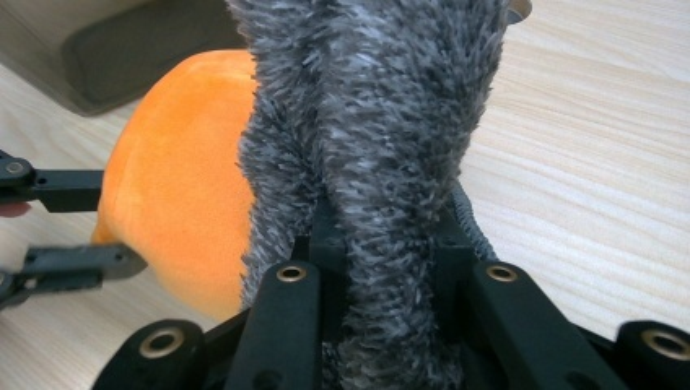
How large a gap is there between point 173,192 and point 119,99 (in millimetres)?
204

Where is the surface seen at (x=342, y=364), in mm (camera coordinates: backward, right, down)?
(-83, 0, 40)

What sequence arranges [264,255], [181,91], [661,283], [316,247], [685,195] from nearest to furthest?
[316,247]
[264,255]
[181,91]
[661,283]
[685,195]

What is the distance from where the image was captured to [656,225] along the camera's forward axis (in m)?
0.190

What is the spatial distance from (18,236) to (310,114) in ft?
0.824

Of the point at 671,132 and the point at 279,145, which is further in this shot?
the point at 671,132

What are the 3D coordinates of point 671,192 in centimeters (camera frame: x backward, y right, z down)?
(-19.8, 18.4, -0.1)

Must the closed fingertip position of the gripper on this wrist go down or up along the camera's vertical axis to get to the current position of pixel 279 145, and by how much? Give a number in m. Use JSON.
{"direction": "up", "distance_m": 0.019}

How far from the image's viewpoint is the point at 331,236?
0.254 ft

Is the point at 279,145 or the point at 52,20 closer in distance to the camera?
the point at 279,145

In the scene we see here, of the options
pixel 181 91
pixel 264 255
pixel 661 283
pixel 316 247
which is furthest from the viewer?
pixel 661 283

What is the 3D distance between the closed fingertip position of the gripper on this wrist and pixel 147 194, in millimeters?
74

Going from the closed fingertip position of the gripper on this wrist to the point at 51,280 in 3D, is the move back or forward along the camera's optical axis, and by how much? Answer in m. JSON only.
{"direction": "forward", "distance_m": 0.024}

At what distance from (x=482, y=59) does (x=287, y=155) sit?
49 mm

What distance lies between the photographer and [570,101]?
23.4 centimetres

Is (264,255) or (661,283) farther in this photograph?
(661,283)

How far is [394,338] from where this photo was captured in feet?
0.255

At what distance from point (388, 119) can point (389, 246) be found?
27 mm

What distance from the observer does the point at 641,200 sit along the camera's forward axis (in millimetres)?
197

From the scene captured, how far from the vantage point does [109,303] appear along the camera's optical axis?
0.199m

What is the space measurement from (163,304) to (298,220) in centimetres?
14.5

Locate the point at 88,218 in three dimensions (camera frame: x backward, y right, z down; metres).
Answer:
(-0.227, -0.166, 0.015)

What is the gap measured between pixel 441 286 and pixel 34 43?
0.267m

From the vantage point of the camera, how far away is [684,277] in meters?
0.177

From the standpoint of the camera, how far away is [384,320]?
0.254 ft

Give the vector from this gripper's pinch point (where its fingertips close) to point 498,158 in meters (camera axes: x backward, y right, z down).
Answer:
(-0.107, 0.087, -0.029)

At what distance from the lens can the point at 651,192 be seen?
19.9cm
